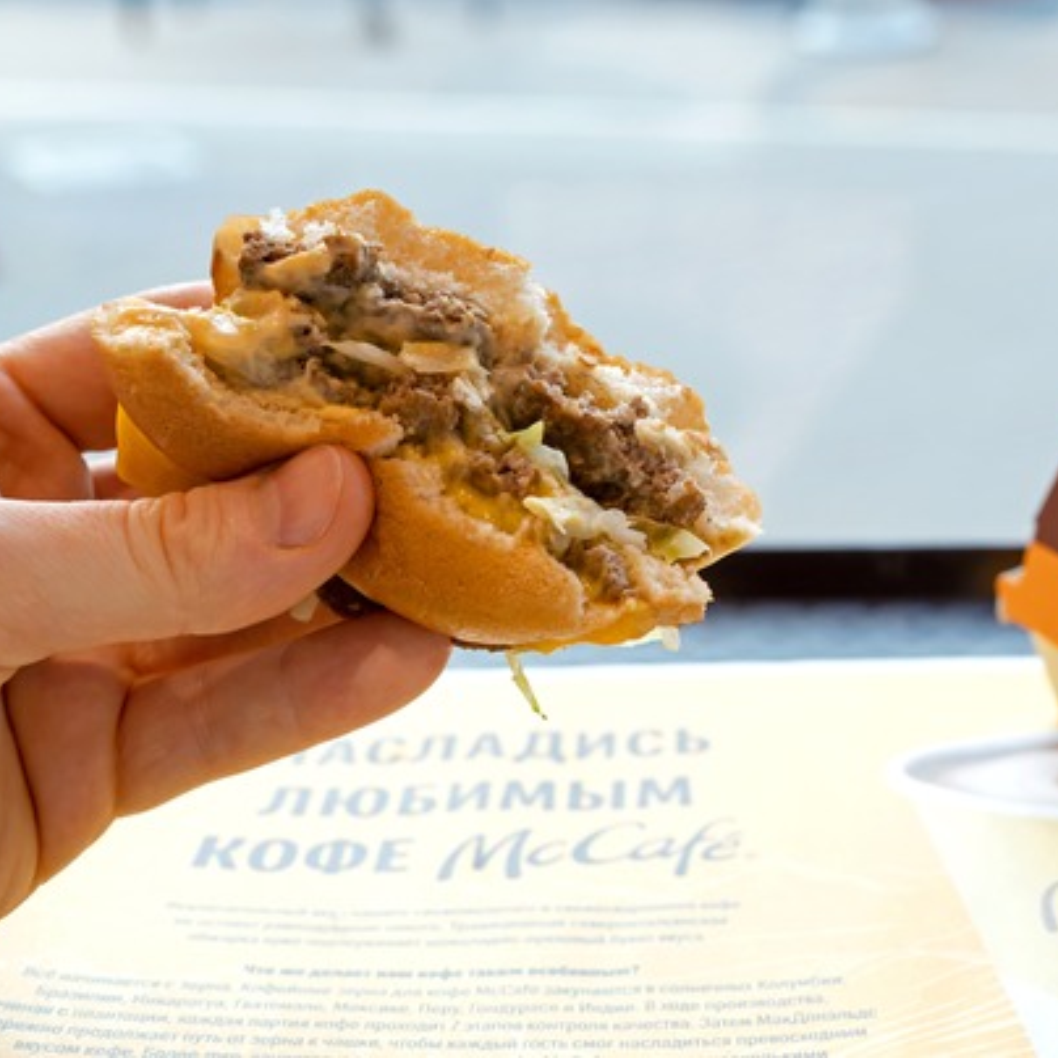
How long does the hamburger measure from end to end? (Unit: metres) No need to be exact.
Around 0.10 m, longest side.
